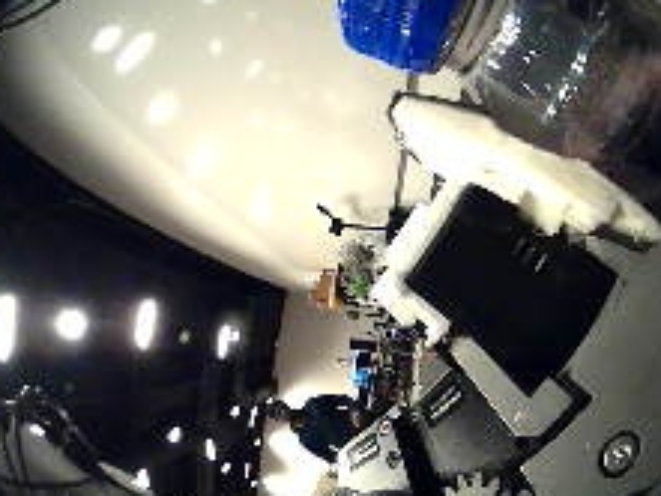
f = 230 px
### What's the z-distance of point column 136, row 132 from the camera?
I'd estimate 858 mm.

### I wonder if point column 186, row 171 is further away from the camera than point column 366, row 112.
Yes.

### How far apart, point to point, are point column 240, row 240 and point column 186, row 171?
It comes to 1343 mm.

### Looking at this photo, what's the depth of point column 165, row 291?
Somewhere near 3231 mm.

